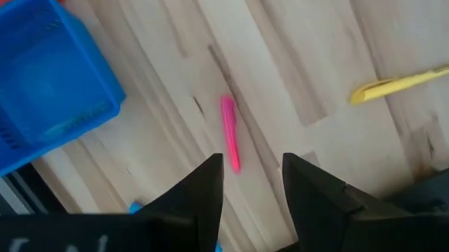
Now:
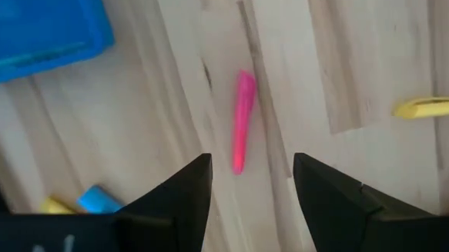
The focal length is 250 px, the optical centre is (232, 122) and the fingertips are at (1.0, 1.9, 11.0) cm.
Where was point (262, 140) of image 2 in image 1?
[250, 143]
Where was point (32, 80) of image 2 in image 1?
[79, 140]
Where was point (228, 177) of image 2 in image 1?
[231, 176]
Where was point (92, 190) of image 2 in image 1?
[132, 206]
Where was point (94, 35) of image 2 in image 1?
[109, 95]
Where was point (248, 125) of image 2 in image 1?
[236, 134]
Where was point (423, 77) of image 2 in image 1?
[366, 66]
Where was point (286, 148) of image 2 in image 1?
[270, 146]
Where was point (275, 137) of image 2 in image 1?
[259, 138]
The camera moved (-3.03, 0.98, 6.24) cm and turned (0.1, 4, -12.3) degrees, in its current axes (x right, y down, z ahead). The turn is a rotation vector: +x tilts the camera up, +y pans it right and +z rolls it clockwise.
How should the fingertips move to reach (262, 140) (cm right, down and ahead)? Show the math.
Same point in image 1: (250, 143)
Lens distortion: small
Corrected for the turn = (250, 143) rotated by (-0.1, -4, 12.3) degrees = (228, 145)
Disparity in x = 228 - 262 = -34 px
Pixels from centre = 228 - 232 = -4 px
Depth = (focal length × move right - pixels from centre × move ahead) / disparity = (250 × (-3.03) - (-4) × 6.24) / (-34) = (-757.5 - (-24.96)) / (-34) = -732.54 / (-34) = 21.5 cm
Right of the camera = (x - centre x) × depth / focal length = (262 - 232) × 21.5 / 250 = 2.6 cm
Down from the camera = (y - centre y) × depth / focal length = (140 - 122) × 21.5 / 250 = 1.5 cm
From the fingertips = (right, down, depth) - fingertips = (2.6, 1.5, 21.5) - (1.0, 1.9, 11.0) = (1.6, -0.4, 10.5) cm
If I closed now, would that point be between the fingertips? no
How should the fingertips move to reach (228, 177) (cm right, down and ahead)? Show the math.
Same point in image 1: (231, 176)
Lens distortion: small
Corrected for the turn = (231, 176) rotated by (-0.1, -4, 12.3) degrees = (202, 173)
Disparity in x = 202 - 228 = -26 px
Pixels from centre = 202 - 232 = -30 px
Depth = (focal length × move right - pixels from centre × move ahead) / disparity = (250 × (-3.03) - (-30) × 6.24) / (-26) = (-757.5 - (-187.2)) / (-26) = -570.3 / (-26) = 21.9 cm
Right of the camera = (x - centre x) × depth / focal length = (228 - 232) × 21.9 / 250 = -0.4 cm
Down from the camera = (y - centre y) × depth / focal length = (177 - 122) × 21.9 / 250 = 4.8 cm
From the fingertips = (right, down, depth) - fingertips = (-0.4, 4.8, 21.9) - (1.0, 1.9, 11.0) = (-1.4, 2.9, 10.9) cm
If I closed now, would that point be between the fingertips? no
